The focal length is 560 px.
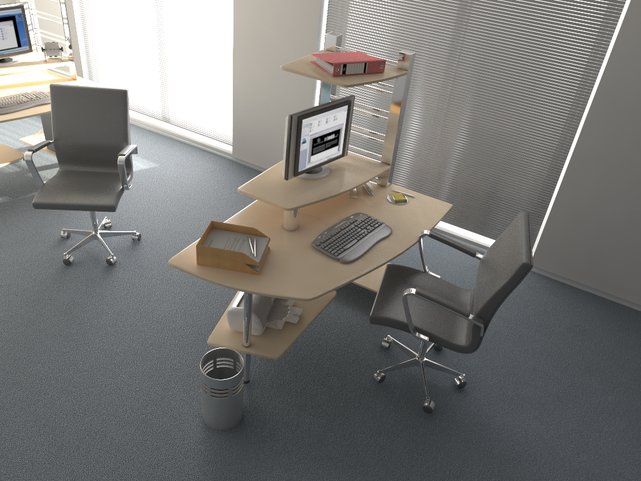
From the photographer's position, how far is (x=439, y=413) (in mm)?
2995

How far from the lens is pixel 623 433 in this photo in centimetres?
300

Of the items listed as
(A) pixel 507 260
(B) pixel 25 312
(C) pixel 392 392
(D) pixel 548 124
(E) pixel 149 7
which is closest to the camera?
(A) pixel 507 260

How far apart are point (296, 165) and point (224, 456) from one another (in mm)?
1520

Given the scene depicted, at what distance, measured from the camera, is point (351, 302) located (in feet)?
12.1

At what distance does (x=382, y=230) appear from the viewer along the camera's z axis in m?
3.05

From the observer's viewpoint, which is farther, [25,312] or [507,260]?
[25,312]

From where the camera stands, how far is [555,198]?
3872 mm

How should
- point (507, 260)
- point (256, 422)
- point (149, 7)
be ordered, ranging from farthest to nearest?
point (149, 7) → point (256, 422) → point (507, 260)

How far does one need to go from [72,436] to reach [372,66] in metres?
2.40

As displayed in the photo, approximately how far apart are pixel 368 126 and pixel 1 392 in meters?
3.08

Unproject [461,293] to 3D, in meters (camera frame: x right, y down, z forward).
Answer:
(0.78, 0.29, 3.07)

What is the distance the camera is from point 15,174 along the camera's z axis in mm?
4640

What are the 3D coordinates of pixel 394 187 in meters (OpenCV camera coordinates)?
(0.47, -0.34, 3.52)

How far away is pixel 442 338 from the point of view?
274 cm

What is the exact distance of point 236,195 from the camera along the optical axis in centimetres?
469

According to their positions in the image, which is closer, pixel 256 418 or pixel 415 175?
pixel 256 418

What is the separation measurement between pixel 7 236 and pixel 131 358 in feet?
5.17

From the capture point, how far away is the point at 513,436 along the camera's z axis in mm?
2914

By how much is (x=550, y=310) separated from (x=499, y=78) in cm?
162

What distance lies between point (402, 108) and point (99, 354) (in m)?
2.22

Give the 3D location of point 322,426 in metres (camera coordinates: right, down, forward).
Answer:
(0.01, 0.96, 2.85)

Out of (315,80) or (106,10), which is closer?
(315,80)
